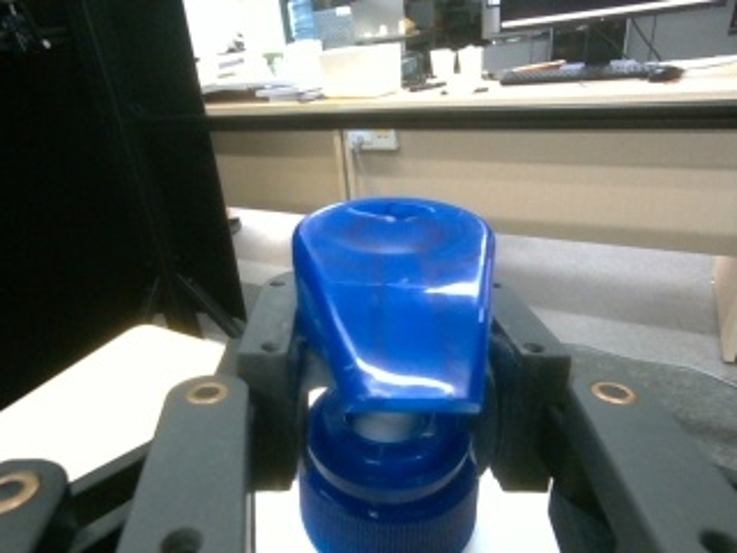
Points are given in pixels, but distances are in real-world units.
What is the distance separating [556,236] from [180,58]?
1145mm

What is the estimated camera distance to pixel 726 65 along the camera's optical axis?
1.42 meters

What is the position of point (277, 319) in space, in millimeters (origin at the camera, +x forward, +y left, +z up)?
(86, 16, -7)

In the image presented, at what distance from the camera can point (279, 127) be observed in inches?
46.98

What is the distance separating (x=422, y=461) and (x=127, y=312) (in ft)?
5.45

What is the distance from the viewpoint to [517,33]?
175.0 centimetres

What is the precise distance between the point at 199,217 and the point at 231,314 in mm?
327

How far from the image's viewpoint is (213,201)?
1.38 meters

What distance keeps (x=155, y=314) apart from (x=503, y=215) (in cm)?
113.9

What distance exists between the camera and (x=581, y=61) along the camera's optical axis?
1722 millimetres

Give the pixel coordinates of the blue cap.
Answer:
(397, 300)

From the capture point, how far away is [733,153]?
123.0cm

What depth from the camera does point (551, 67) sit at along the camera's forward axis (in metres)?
1.69

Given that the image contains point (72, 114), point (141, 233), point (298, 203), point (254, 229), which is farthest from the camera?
point (254, 229)

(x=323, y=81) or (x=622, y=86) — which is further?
(x=323, y=81)

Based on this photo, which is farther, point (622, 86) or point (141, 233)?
point (141, 233)

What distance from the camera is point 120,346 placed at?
62.5 cm

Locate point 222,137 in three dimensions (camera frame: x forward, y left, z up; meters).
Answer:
(1.865, 0.559, 0.530)
